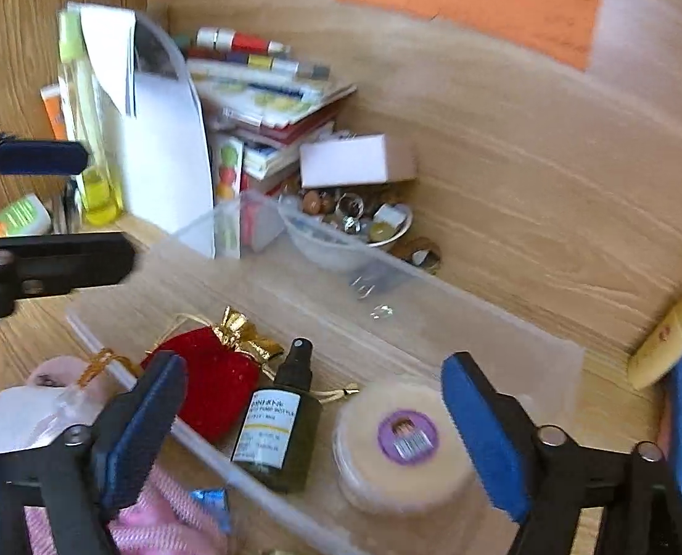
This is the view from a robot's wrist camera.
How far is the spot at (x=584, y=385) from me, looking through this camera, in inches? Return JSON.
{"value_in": 10.7}
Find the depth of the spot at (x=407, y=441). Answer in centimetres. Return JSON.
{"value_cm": 16.1}
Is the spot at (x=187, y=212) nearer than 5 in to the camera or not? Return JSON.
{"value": false}
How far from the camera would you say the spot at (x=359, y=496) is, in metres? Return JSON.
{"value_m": 0.143}
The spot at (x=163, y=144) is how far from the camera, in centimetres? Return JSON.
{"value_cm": 27.7}
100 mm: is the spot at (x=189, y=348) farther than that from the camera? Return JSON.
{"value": true}
